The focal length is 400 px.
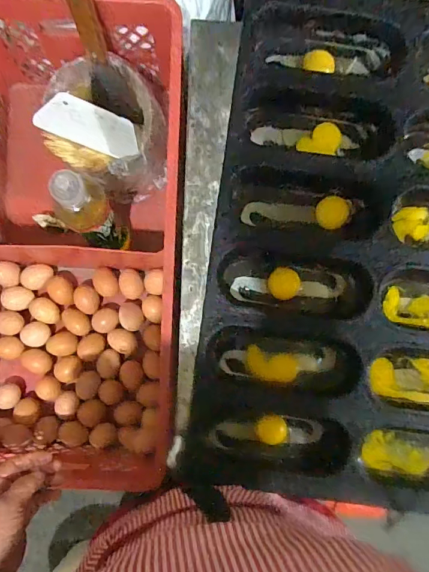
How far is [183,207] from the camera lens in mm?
551

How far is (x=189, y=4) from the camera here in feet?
2.178

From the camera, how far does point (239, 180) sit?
52.9 centimetres

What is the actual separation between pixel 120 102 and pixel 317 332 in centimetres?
48.0

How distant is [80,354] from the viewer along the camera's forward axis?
0.664m

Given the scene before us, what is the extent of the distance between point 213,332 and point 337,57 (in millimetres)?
371

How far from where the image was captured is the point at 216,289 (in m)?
0.485

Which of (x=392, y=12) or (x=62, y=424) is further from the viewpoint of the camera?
(x=62, y=424)

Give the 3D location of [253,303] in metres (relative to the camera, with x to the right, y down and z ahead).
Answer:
(0.049, 0.025, 0.506)

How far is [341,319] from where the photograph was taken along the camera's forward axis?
0.490 meters

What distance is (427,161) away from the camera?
54.2cm

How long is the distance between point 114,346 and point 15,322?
17.5 cm

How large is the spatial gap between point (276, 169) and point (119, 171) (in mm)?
235

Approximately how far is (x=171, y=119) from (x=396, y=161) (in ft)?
0.948

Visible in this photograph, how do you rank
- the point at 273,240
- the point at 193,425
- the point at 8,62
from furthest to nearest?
the point at 8,62 > the point at 273,240 > the point at 193,425

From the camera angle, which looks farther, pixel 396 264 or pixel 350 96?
pixel 350 96

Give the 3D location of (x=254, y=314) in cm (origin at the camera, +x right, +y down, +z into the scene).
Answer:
(4.9, 3.8, 48.8)

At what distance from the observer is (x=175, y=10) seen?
0.595 meters

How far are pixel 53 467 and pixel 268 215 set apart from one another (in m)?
0.401

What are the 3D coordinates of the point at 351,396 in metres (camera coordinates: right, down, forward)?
(0.170, 0.139, 0.482)

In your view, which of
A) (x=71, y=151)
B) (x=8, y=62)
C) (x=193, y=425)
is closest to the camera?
(x=193, y=425)

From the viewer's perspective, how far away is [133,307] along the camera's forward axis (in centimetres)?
68.7
